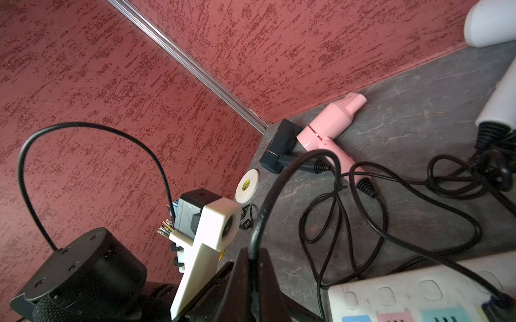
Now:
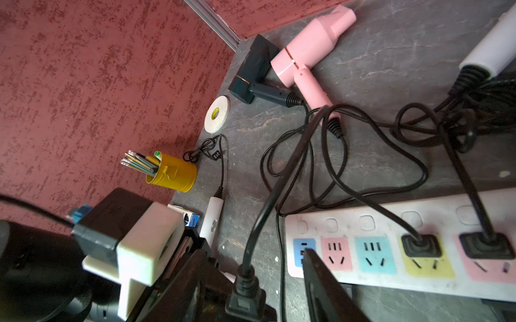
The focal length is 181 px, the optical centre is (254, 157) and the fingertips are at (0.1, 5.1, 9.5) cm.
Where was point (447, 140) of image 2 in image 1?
[486, 183]
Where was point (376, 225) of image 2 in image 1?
[444, 292]
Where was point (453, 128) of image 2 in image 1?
[489, 172]
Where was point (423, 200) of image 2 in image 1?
[492, 256]
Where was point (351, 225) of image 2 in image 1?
[411, 295]
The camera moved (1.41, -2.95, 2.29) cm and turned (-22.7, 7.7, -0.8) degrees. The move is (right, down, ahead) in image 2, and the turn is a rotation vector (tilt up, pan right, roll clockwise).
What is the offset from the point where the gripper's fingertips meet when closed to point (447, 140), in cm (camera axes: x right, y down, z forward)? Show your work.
In image 1: (486, 183)
Lens distortion: small, but non-square pixels can throw off triangulation
Depth: about 15.2 cm
Right of the camera = (x - centre x) * depth / focal length = (447 - 254) * 15.2 / 181 = 16.2 cm
Down from the camera = (y - centre y) * depth / focal length = (140 - 157) * 15.2 / 181 = -1.4 cm
Offset = (right, down, depth) - fingertips = (16.2, -1.4, 15.2) - (0.1, 5.1, 9.5) = (16.1, -6.5, 5.7) cm
Between the fingers? no
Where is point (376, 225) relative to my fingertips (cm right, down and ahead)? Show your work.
In image 1: (444, 292)
Lens distortion: small
Corrected for the turn = (444, 292) rotated by (22.7, -7.7, 0.8) degrees = (373, 196)
Shift in y = 196 - 225 = -29 px
Pixels from centre = 196 - 157 = 39 px
Depth = (focal length * move down - pixels from centre * move ahead) / shift = (181 * (-2.95) - 39 * 2.29) / (-29) = (-533.95 - 89.31) / (-29) = -623.26 / (-29) = 21.5 cm
Right of the camera: about 14.5 cm
Down from the camera: about 7.5 cm
Offset = (right, down, depth) - fingertips = (14.5, 7.5, 21.5) - (0.1, 5.1, 9.5) = (14.4, 2.4, 12.0) cm
Between the fingers? no
